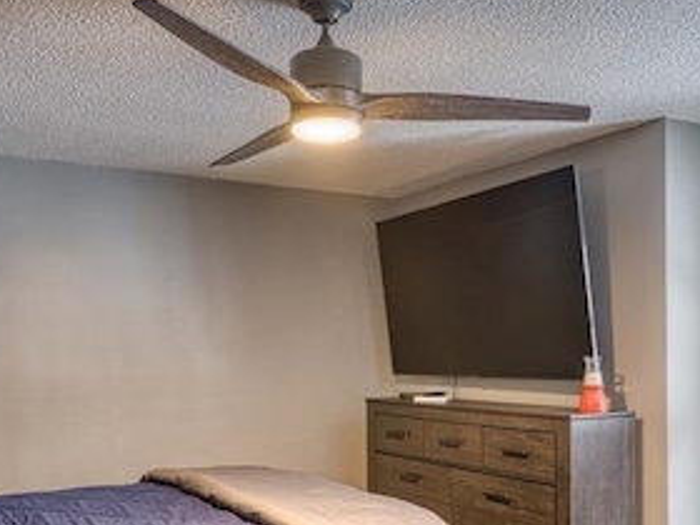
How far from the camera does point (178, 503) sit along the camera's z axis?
2.93 meters

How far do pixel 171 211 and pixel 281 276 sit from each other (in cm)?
73

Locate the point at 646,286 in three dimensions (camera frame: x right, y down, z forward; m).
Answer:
(1.25, 0.11, 3.50)

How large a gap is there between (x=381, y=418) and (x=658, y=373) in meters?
1.55

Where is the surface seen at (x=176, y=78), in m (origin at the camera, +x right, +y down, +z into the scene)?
(-0.61, -0.63, 2.90)

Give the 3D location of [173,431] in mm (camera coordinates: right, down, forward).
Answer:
(-948, 911, 4269)

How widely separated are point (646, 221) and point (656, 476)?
1.08 metres

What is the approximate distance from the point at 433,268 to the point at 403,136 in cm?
98

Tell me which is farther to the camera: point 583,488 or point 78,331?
point 78,331

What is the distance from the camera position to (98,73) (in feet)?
9.32

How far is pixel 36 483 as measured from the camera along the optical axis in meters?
3.89

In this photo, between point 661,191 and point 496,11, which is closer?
point 496,11

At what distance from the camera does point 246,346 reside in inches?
179

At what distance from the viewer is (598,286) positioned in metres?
3.72

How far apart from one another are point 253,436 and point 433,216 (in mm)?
1571

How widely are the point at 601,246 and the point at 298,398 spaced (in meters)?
1.91

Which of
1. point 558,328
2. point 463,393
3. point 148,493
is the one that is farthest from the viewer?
point 463,393

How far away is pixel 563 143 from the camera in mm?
3885

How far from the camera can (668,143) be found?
348cm

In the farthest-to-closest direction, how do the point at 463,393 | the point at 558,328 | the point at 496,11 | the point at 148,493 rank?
the point at 463,393 > the point at 558,328 > the point at 148,493 > the point at 496,11

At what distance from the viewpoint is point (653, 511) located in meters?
3.38

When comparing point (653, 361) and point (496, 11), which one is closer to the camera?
point (496, 11)

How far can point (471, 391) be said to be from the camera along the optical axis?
4.42 meters
